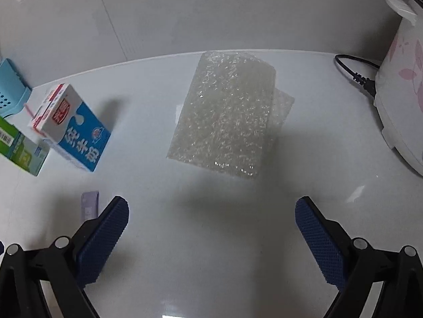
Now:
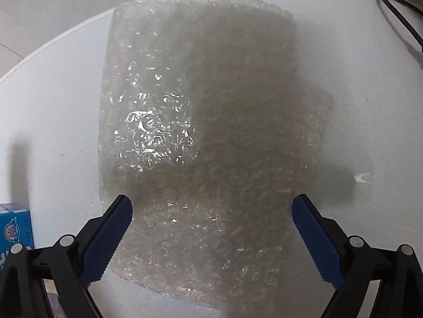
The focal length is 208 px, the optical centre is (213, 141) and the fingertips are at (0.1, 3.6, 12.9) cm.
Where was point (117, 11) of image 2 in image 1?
[204, 54]
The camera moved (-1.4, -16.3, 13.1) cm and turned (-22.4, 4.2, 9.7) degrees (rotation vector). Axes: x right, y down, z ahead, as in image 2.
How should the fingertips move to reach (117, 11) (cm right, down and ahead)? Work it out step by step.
Same point in image 1: (204, 54)
Lens distortion: too large to triangulate
Estimated depth ~ 13.5 cm
Right of the camera ~ -8.1 cm
Down from the camera ~ -10.9 cm
Offset = (right, down, depth) - fingertips = (-8.1, -10.9, 13.5) - (0.1, 3.6, 12.9) = (-8.2, -14.5, 0.6) cm
Is that point where the fingertips would close? no
